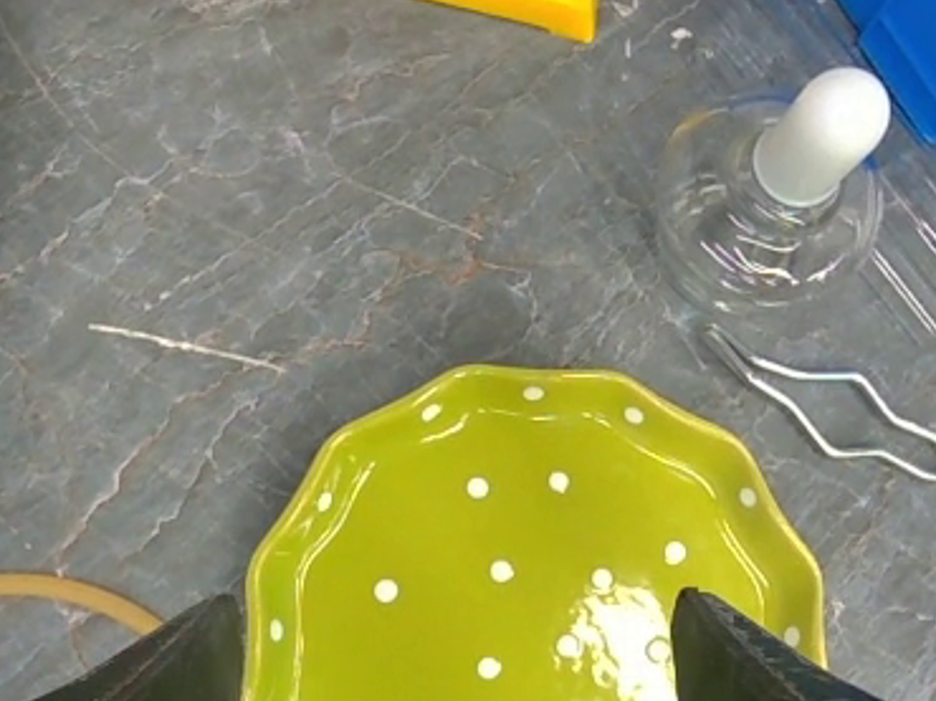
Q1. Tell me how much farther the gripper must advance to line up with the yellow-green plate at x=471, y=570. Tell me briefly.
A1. Roughly 11.5 centimeters ahead of the tips.

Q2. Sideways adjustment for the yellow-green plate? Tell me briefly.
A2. Roughly 0.3 centimeters to the right.

